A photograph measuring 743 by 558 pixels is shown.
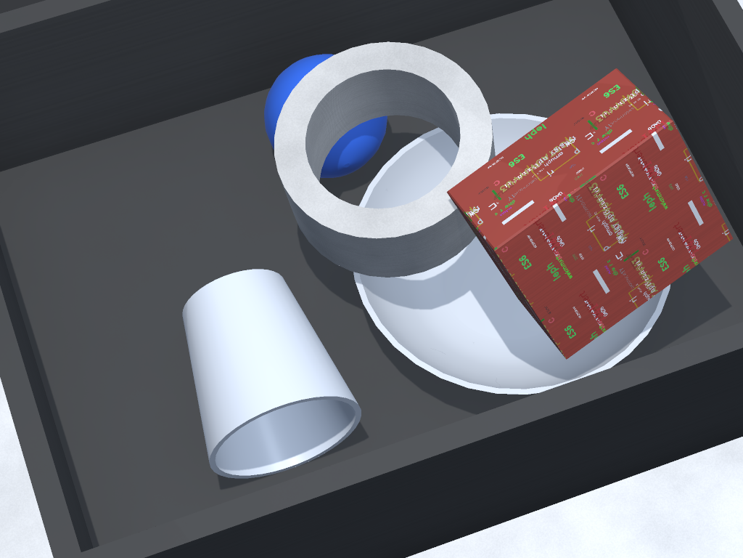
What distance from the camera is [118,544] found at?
73.4 cm

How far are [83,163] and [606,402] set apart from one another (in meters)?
0.350

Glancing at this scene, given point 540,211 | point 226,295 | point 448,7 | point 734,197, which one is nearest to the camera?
point 540,211

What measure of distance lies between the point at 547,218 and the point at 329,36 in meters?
0.241

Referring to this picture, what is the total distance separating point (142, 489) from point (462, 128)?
0.242 metres

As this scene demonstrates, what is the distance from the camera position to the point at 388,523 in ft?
2.638

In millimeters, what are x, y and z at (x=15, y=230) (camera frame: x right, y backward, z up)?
(-195, -944, 26)

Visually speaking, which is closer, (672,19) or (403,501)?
(403,501)

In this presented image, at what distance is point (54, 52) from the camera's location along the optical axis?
0.891m

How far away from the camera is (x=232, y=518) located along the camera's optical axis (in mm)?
739

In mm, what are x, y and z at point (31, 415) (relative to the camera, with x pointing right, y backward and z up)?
(-150, -763, -60)

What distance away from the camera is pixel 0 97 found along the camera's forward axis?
2.974 ft

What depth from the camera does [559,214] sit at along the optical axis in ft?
2.550

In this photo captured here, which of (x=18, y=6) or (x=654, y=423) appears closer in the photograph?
(x=654, y=423)

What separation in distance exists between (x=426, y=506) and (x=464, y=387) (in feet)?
0.352

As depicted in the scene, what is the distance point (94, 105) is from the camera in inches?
37.07

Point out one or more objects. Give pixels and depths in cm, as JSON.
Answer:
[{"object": "cup", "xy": [262, 375], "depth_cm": 81.7}]

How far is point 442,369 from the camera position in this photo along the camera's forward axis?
0.868 meters
